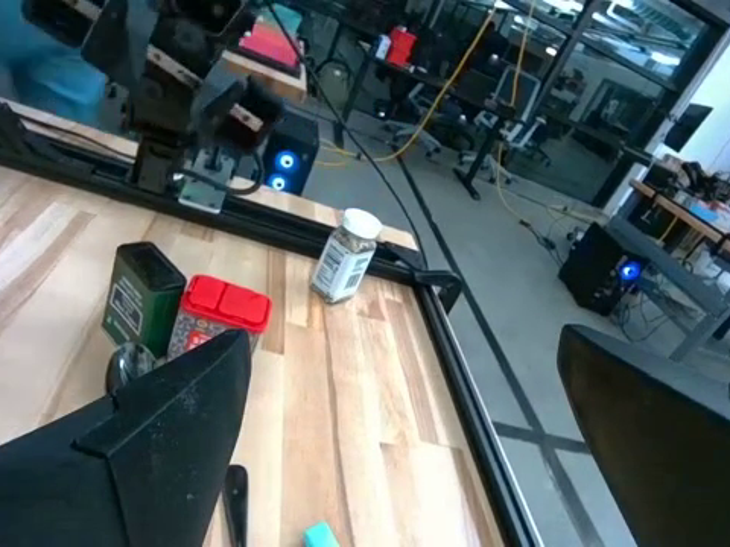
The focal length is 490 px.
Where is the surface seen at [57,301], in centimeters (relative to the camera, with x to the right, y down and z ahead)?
(-26.1, 2.4, 42.1)

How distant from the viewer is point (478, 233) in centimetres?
388.6

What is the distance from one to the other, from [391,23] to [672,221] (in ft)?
8.484

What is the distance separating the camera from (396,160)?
15.165 feet

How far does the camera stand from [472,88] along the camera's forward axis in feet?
14.131

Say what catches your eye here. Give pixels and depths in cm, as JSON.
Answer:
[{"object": "dark green tin", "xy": [140, 297], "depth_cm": 37.1}, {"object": "white shaker", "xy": [345, 252], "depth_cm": 55.4}, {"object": "red tin", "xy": [224, 306], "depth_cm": 37.4}]

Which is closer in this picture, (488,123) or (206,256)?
(206,256)

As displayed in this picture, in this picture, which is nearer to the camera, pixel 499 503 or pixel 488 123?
pixel 499 503

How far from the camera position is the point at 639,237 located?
3.371 meters

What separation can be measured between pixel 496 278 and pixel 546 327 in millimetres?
481

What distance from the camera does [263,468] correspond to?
36.6cm

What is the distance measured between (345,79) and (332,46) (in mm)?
327

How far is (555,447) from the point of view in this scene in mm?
1993

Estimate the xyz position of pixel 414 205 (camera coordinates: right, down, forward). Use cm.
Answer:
(37.6, -51.5, 377.6)

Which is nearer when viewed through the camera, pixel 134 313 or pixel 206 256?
pixel 134 313

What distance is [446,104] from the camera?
4.797 meters

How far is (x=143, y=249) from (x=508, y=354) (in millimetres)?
2308

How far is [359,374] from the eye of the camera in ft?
1.641
